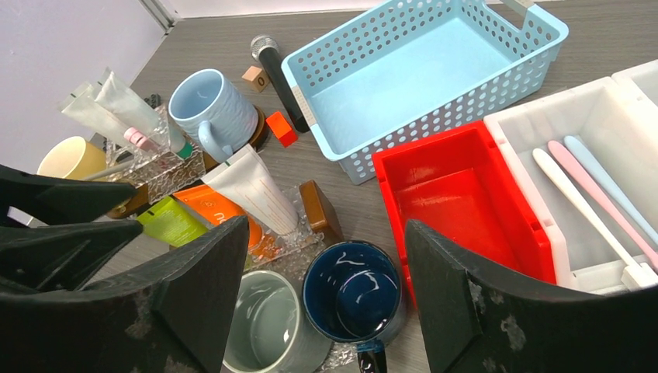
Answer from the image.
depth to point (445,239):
114 mm
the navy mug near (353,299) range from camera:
353 mm
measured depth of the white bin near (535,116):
340 mm
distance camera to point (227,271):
123 mm
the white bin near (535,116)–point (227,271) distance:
345 mm
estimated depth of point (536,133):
365 mm
